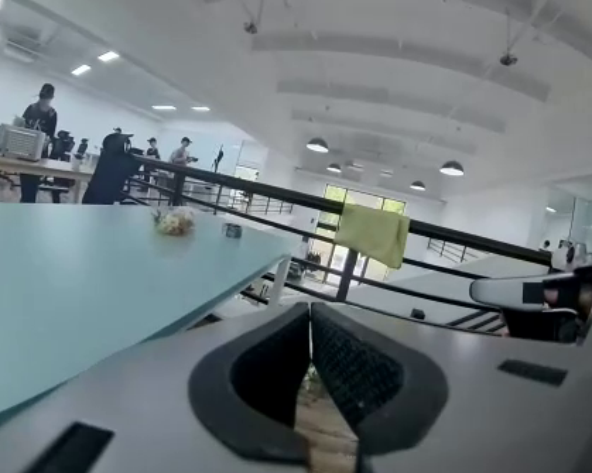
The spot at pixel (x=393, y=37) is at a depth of 7.4 feet.
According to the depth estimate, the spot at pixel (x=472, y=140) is 13.0 feet from the camera.
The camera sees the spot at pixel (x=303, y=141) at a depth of 21.7 feet.
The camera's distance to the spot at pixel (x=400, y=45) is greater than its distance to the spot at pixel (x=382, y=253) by 4.1 feet.
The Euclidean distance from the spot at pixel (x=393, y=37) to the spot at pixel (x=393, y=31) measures 0.4 feet.
